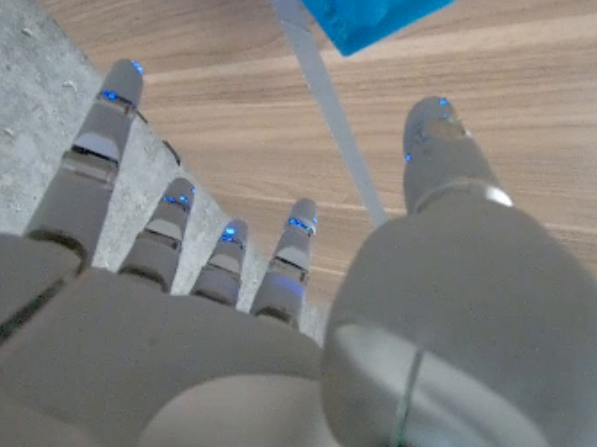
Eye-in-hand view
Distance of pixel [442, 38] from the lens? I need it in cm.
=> 21.5
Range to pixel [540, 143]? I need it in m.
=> 0.253
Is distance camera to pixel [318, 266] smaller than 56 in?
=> Yes.
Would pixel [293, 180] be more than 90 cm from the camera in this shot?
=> No.
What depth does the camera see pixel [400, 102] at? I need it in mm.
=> 265
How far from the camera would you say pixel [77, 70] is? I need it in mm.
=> 350
